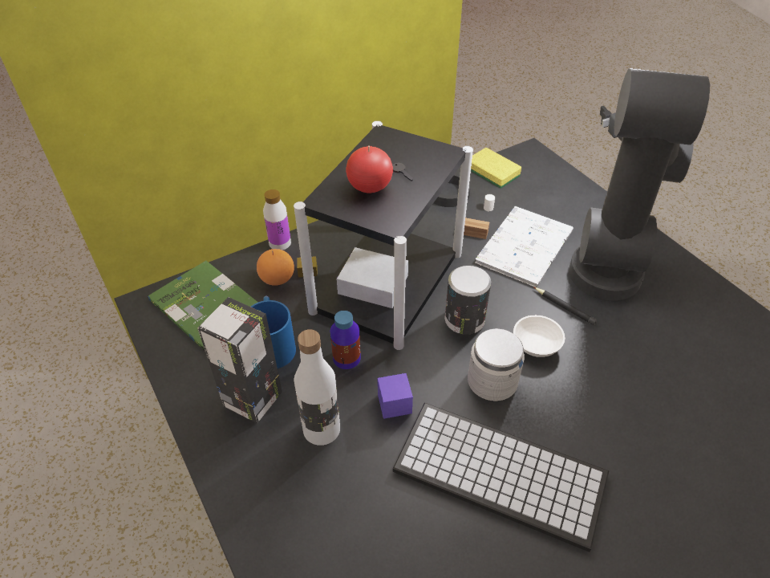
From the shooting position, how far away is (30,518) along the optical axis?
5.409 ft

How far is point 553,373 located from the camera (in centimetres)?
112.2

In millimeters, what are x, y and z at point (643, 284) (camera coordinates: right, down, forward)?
(505, -9, 1268)

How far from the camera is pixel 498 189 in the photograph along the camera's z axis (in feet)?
4.84

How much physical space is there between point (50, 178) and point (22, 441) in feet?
4.11

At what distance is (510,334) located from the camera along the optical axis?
105.9 centimetres

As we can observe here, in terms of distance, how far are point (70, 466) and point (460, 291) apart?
4.138 feet

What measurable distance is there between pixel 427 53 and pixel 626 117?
0.85 meters

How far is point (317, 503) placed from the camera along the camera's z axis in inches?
37.86

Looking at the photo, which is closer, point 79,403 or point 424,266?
point 424,266

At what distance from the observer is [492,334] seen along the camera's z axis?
1.06 meters

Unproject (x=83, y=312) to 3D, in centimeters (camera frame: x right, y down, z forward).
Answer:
(-99.1, 7.8, 213.0)

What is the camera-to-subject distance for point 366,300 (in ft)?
3.99

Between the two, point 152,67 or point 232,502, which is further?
point 152,67

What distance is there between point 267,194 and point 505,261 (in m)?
0.49

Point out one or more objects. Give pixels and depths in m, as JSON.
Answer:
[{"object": "box", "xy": [368, 278], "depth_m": 1.202}]

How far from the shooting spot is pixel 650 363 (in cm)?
113.6

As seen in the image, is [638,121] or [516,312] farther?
[516,312]
